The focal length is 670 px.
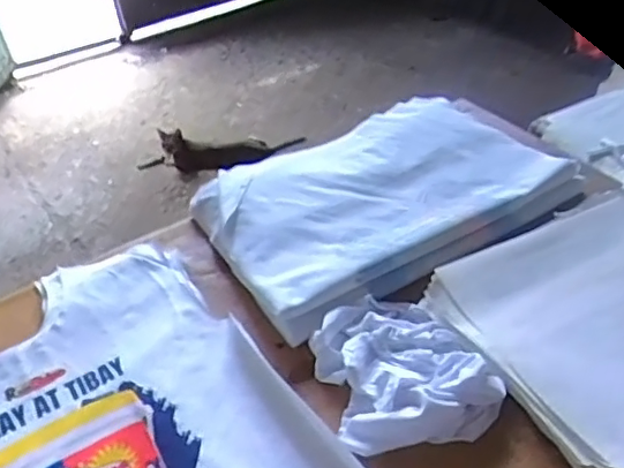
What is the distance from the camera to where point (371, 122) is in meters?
1.225

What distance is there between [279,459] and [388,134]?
0.629 metres

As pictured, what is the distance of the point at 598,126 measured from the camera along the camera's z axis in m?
1.266

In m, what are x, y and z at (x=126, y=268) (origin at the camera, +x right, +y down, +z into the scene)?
(-0.284, 0.052, 1.018)

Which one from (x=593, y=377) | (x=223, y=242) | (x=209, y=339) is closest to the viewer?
(x=593, y=377)

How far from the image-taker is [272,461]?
2.457ft

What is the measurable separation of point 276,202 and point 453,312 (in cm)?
34.3

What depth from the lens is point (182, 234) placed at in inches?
42.70

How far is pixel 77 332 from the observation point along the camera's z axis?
925 mm

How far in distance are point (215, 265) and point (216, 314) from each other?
108 millimetres

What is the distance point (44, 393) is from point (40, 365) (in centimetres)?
4.5

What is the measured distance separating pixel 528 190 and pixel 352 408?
1.513ft

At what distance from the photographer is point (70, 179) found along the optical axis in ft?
9.091

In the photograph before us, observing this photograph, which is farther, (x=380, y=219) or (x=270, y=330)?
(x=380, y=219)

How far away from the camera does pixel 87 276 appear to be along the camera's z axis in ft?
3.320

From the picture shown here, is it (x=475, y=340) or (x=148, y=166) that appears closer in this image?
(x=475, y=340)

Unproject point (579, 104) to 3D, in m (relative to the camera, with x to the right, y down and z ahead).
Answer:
(0.552, -0.268, 1.373)

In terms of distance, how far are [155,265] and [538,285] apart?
556 mm

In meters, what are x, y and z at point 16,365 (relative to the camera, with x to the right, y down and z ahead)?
(-0.393, 0.176, 0.885)

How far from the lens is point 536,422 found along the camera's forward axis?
758 millimetres

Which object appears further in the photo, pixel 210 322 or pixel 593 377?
pixel 210 322

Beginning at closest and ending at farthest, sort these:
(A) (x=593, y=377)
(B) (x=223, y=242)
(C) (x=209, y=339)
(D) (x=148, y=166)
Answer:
(A) (x=593, y=377) < (C) (x=209, y=339) < (B) (x=223, y=242) < (D) (x=148, y=166)

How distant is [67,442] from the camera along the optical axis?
0.795m
